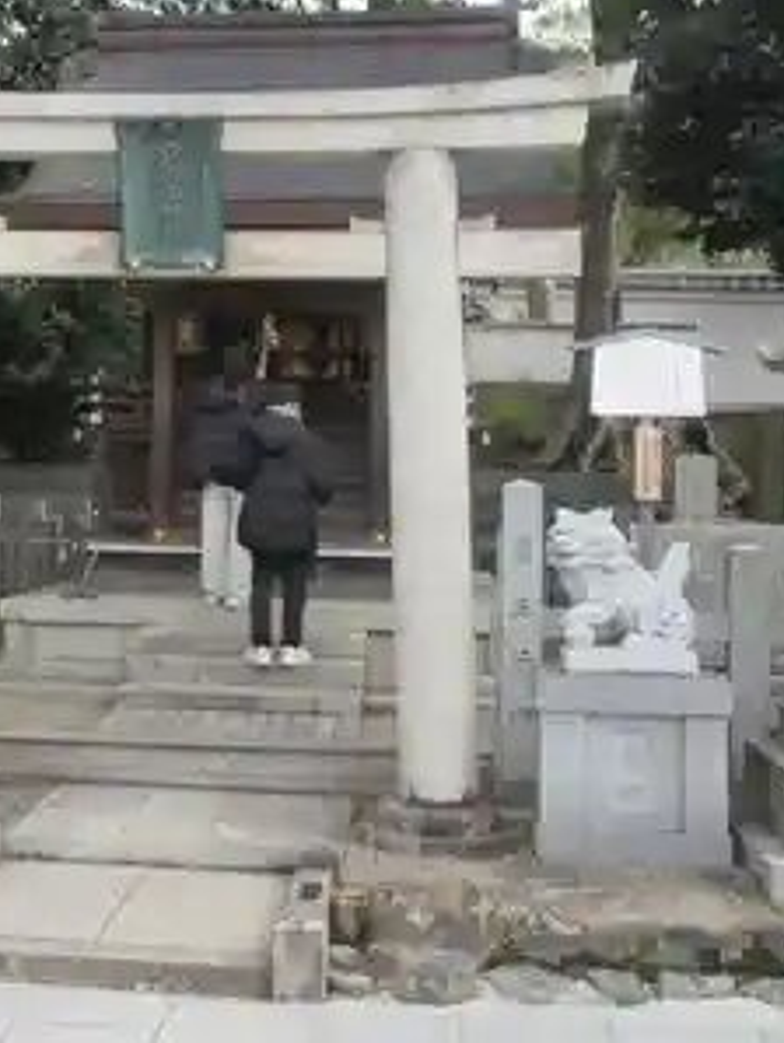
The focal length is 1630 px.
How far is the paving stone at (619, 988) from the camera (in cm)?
551.6
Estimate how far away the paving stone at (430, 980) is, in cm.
551.6
